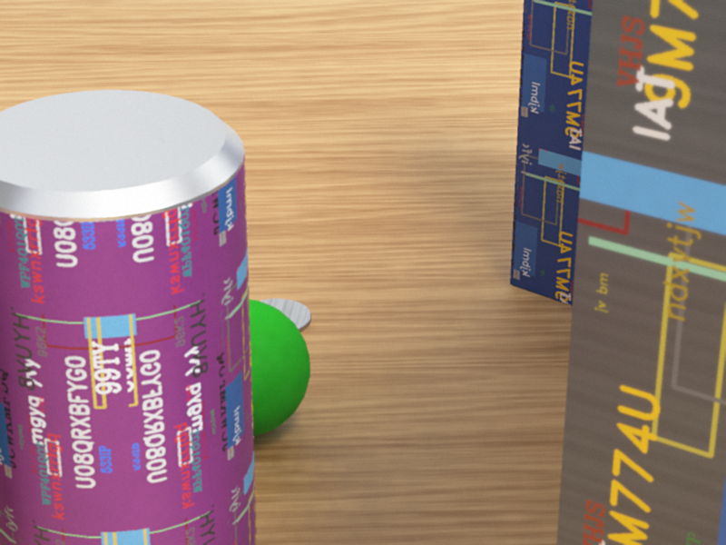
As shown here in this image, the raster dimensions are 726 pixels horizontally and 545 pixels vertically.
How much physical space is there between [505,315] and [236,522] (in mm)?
173

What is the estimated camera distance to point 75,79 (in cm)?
76.1

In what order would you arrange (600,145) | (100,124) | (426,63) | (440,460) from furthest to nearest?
(426,63)
(440,460)
(100,124)
(600,145)

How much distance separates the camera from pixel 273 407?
0.494 meters

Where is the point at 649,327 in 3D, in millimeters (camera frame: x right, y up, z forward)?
(49, -9, 302)

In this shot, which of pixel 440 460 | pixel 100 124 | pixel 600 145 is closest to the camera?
pixel 600 145

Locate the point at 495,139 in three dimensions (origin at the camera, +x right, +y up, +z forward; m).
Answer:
(0.053, 0.053, 0.705)

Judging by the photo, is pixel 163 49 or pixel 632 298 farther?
pixel 163 49

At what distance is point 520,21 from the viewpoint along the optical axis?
0.829 m

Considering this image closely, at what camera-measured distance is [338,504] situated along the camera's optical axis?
483 millimetres

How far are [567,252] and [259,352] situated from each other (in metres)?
0.131

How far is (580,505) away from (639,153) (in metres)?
0.072

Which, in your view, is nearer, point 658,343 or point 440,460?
point 658,343

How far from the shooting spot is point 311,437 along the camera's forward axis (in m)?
0.512

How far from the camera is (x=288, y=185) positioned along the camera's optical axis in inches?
26.21

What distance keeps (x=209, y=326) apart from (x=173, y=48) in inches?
16.41

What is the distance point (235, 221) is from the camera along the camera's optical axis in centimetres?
39.7

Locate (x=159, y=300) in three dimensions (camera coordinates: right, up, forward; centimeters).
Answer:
(-4.4, -0.6, 38.5)

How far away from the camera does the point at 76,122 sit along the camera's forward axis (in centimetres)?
40.7

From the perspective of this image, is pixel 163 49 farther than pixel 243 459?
Yes

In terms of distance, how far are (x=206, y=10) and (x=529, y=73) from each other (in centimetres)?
31.7

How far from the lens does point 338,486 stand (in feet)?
1.609

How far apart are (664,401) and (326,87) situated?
46.4 centimetres
